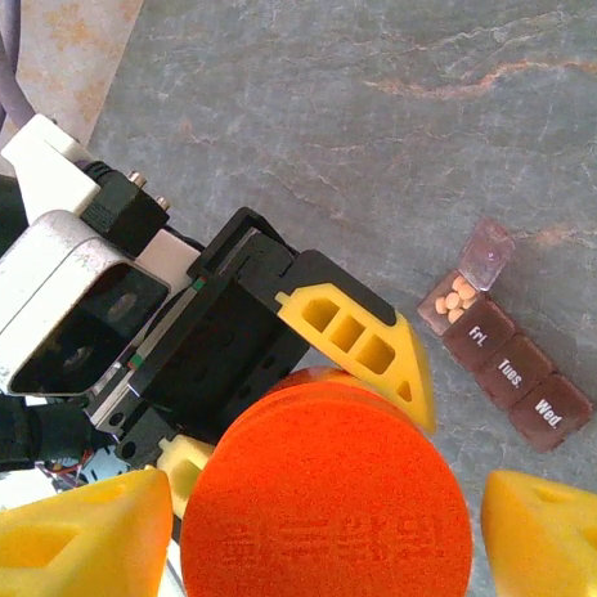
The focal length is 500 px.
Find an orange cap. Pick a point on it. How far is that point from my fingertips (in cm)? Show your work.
Where the fingertips would meet: at (327, 493), depth ≈ 9.3 cm
Orange cap: at (327, 511), depth ≈ 8.4 cm
Forward = object depth - fingertip depth = 8.4 - 9.3 = -0.9 cm
Right of the fingertips ≈ 0.0 cm
Down from the fingertips ≈ -0.1 cm
Total distance = √(forward² + right² + down²) = √((-0.9)² + 0.0² + (-0.1)²) = 0.9 cm
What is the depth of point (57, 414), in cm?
53.5
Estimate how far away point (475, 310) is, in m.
0.299
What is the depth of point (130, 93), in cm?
57.9
